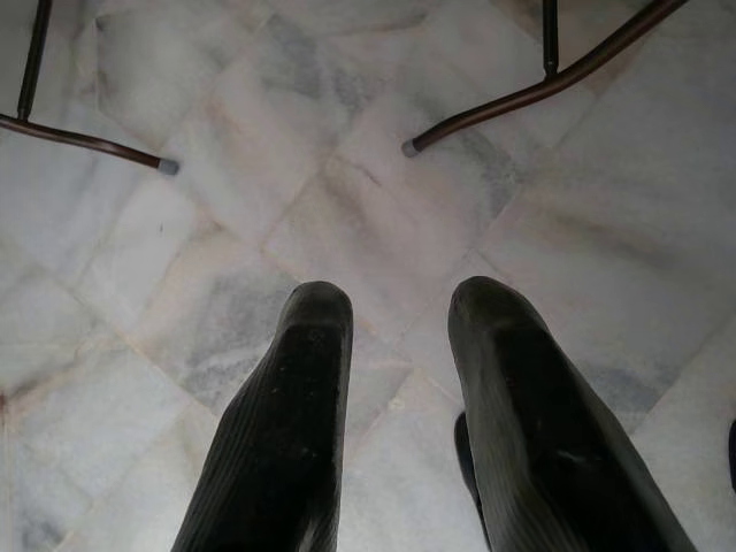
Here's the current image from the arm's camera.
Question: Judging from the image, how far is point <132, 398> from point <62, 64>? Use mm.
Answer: roughly 675 millimeters

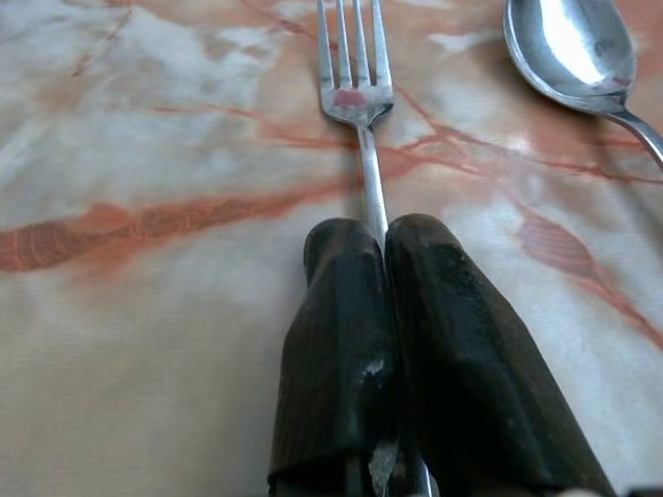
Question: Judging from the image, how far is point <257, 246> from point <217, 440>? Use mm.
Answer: roughly 46 millimeters

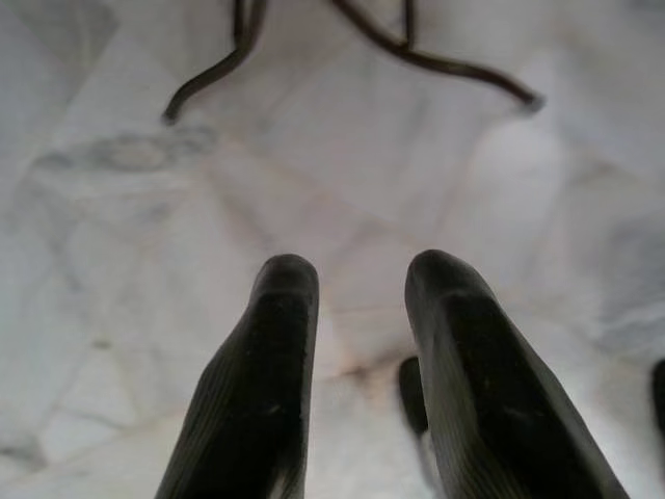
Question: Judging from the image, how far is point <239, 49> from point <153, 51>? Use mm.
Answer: roughly 302 millimeters

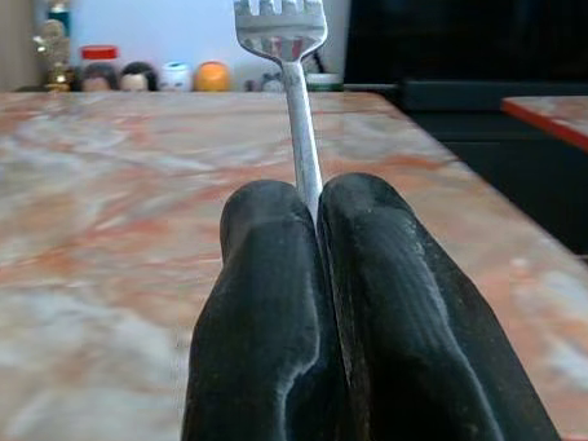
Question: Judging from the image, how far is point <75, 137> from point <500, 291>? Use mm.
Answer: roughly 506 millimeters

